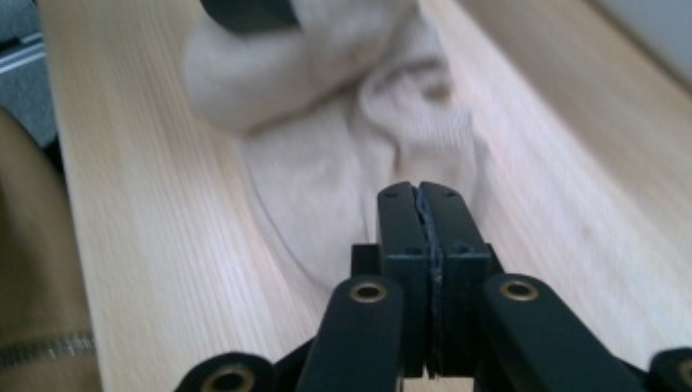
What's the depth to the spot at (192, 215)? Round it. -> About 16 cm from the camera.
Tell me the distance between the camera and the spot at (101, 174). Round it. -> Looks like 18 cm.
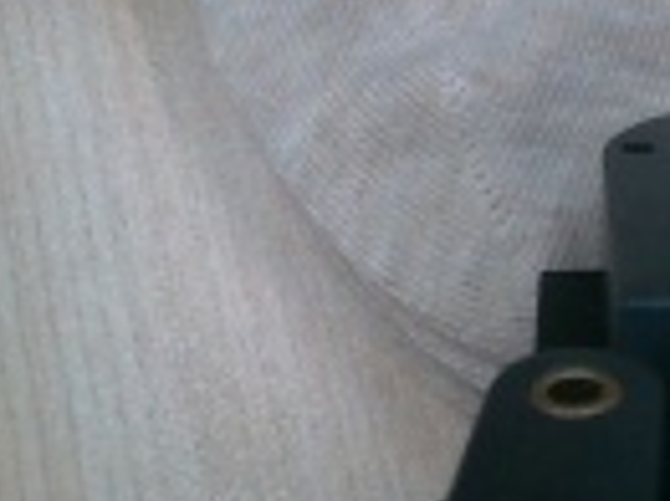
What's the depth to the spot at (560, 288)? Round it. -> About 8 cm from the camera.
Tell me the distance between the camera and the spot at (595, 401). Round it. -> Looks like 6 cm.
